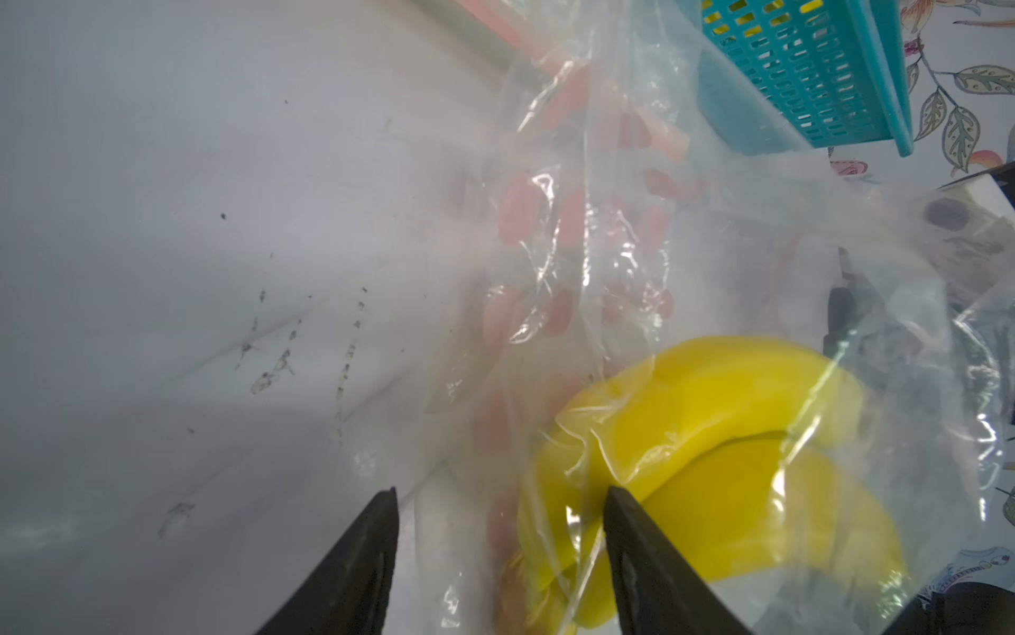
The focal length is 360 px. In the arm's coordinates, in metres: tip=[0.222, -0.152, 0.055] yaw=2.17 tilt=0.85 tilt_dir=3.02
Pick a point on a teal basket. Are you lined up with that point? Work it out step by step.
Teal basket: pixel (819, 51)
Where the gripper would land if it went straight down: (430, 470)
Error right in the picture ≈ 0.199 m
Error up in the picture ≈ 0.201 m
Picture right, in the arm's axes = (cos(yaw), sin(yaw)) = (cos(2.17), sin(2.17)) = (-0.564, 0.826)
Picture up, in the arm's axes = (-sin(yaw), cos(yaw)) = (-0.826, -0.564)
Move = error right × picture right + error up × picture up = 0.199 × (-0.564, 0.826) + 0.201 × (-0.826, -0.564) = (-0.278, 0.051) m
Goal = tip + move = (0.222, -0.152) + (-0.278, 0.051) = (-0.056, -0.101) m
Distance to move = √((-0.278)² + 0.051²) = 0.283 m
Lined up (within 0.02 m)? 0.283 ≥ 0.02, so no
